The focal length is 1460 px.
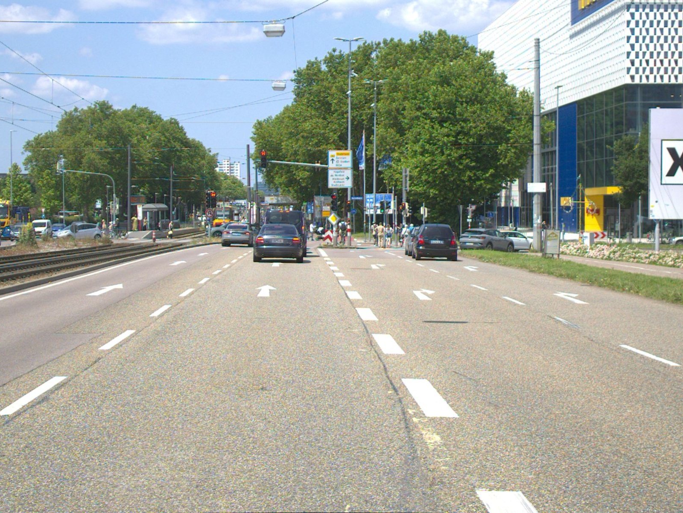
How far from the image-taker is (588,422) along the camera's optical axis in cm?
1139

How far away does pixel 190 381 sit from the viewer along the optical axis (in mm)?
13767

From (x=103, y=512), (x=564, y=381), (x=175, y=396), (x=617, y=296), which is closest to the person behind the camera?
(x=103, y=512)

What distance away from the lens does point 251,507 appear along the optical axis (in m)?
7.87

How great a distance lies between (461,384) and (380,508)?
6201 millimetres

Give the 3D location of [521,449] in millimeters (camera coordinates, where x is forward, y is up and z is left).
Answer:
(9994, -1304, -1223)

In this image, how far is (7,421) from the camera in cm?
1086

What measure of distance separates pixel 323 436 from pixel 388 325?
11330mm

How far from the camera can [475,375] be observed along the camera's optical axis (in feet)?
48.9

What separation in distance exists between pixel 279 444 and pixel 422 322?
12.6 metres

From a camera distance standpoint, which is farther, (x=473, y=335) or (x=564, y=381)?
(x=473, y=335)

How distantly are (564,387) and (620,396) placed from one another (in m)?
0.89

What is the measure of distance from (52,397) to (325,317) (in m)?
10.8

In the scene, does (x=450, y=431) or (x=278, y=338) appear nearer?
(x=450, y=431)

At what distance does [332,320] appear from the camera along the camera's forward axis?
22.5 meters

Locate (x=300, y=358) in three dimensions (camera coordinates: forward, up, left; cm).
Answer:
(1634, -112, 45)

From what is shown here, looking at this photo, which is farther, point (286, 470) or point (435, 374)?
point (435, 374)

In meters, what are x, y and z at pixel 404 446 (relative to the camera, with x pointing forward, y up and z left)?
(9.89, -1.27, -0.42)

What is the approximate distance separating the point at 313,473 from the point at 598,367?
798cm

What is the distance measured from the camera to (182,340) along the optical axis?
719 inches

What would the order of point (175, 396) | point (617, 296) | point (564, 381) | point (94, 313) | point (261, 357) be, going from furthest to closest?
point (617, 296), point (94, 313), point (261, 357), point (564, 381), point (175, 396)

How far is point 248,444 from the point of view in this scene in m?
9.96

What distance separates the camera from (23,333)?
18962mm
